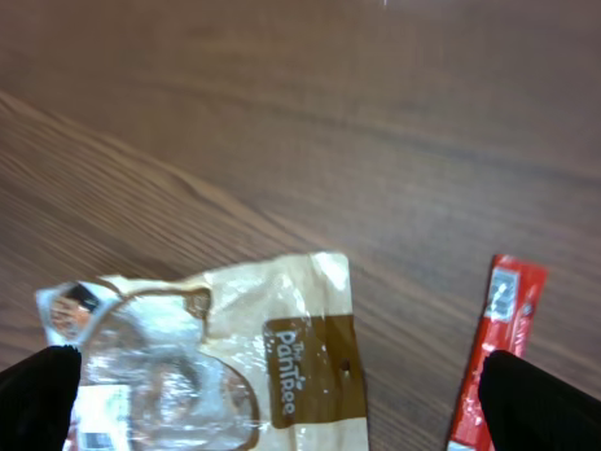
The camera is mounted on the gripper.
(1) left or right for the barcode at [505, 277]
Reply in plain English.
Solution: Measured against the claw, the barcode at [505, 277] lies right.
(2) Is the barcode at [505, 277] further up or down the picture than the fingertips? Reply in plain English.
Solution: The barcode at [505, 277] is further up in the picture.
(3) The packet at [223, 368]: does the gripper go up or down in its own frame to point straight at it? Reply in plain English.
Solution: In gripper coordinates, the vertical direction toward the packet at [223, 368] is down.
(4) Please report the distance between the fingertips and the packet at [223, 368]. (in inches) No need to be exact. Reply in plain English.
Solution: The gap between the jaw tips and the packet at [223, 368] is about 8 inches.
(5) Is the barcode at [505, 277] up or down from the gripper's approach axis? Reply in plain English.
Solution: To aim directly at the barcode at [505, 277], the end effector must shift, in its own frame, down.
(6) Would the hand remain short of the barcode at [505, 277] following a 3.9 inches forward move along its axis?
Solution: Yes.
